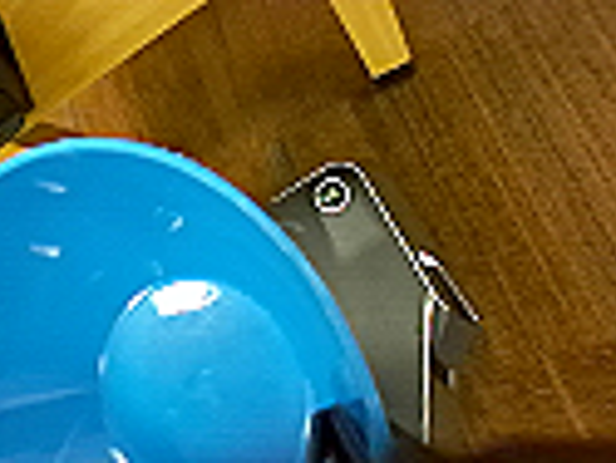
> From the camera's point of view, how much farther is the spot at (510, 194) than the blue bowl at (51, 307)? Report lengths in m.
Approximately 0.667 m.
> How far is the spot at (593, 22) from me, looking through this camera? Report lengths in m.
Approximately 0.804 m.
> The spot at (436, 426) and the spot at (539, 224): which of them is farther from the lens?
The spot at (539, 224).
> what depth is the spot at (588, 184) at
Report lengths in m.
Approximately 0.796 m.
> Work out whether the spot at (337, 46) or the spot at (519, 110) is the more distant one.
The spot at (337, 46).
